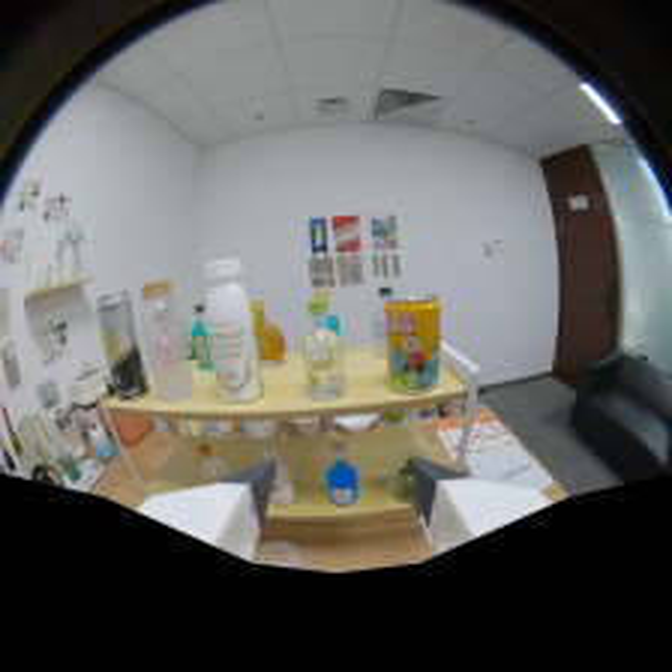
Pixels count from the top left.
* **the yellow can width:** 5.0 cm.
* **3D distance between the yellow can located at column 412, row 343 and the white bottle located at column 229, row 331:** 17.5 cm.
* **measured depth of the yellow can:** 23.7 cm.
